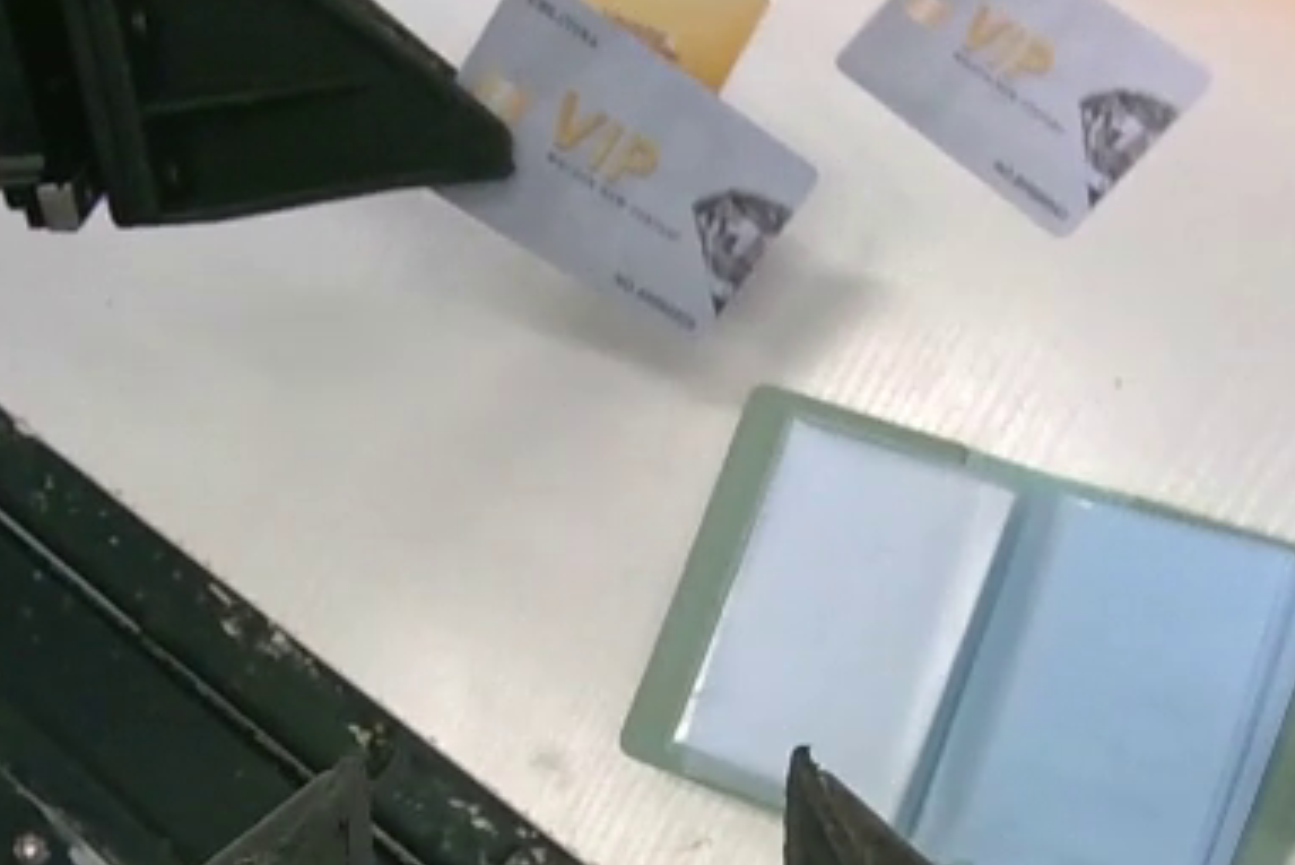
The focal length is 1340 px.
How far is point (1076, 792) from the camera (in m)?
0.315
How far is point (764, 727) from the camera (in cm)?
34.6
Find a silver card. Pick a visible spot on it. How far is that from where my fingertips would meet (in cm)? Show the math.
Where the fingertips would meet: pixel (574, 804), depth ~ 14.9 cm
Silver card: pixel (625, 171), depth ~ 30.2 cm
Ahead = object depth - fingertip depth = 30.2 - 14.9 = 15.3 cm
Right of the fingertips ~ 0.5 cm
Down from the fingertips ~ -12.4 cm
Straight-line distance = sqrt(ahead**2 + right**2 + down**2) = sqrt(15.3**2 + 0.5**2 + (-12.4)**2) = 19.7 cm
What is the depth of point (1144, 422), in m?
0.327
